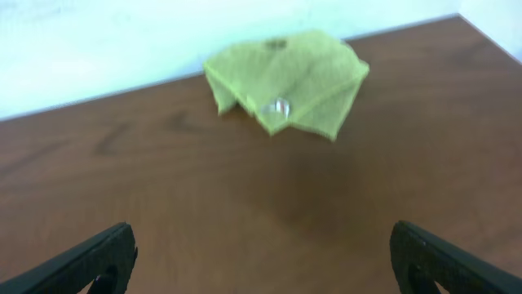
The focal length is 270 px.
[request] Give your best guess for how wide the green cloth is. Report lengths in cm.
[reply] 12.0 centimetres.
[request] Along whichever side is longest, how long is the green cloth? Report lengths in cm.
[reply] 19.2 centimetres.
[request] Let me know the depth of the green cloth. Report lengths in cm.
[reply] 30.2 centimetres.
